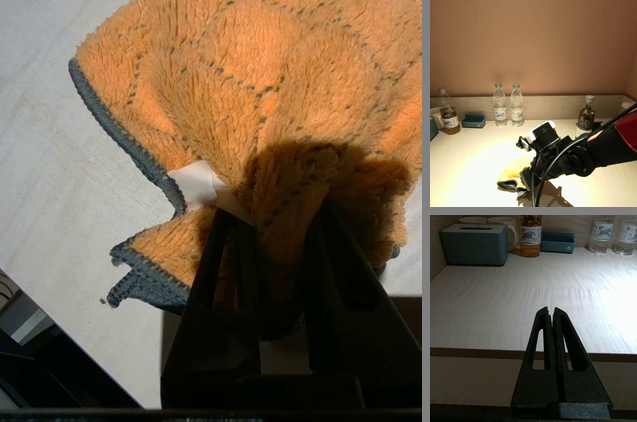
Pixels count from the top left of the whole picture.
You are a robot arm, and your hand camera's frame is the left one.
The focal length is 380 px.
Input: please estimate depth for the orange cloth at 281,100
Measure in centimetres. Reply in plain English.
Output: The z-distance from the camera to the orange cloth at 281,100 is 10.3 cm.
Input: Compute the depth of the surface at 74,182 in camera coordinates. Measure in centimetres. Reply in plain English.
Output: The surface at 74,182 has a depth from the camera of 17.9 cm.
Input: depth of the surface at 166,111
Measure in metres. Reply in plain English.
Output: The range from the camera to the surface at 166,111 is 0.115 m.
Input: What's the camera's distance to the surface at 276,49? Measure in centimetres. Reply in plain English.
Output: The depth of the surface at 276,49 is 10.6 cm.
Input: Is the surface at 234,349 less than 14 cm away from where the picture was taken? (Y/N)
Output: Y
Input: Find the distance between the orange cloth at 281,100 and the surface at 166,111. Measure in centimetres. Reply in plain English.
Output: Going straight from the orange cloth at 281,100 to the surface at 166,111 covers 3.5 cm.
